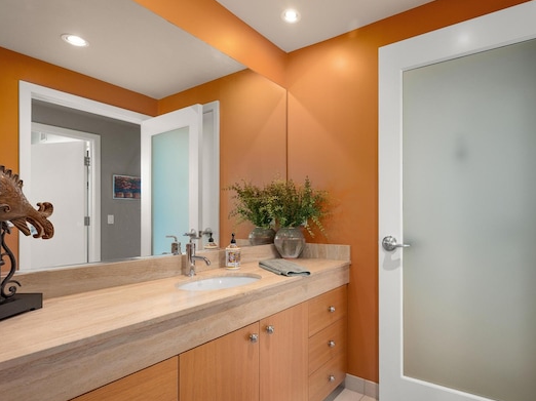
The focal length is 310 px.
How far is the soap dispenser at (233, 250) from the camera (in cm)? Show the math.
Opposite edges: (232, 233), (232, 268)
Real size ≈ 20.4 cm
Apparent size = 268 - 233 = 35 px
Depth = focal length × real size / apparent size = 310 × 20.4 / 35 = 180.7 cm
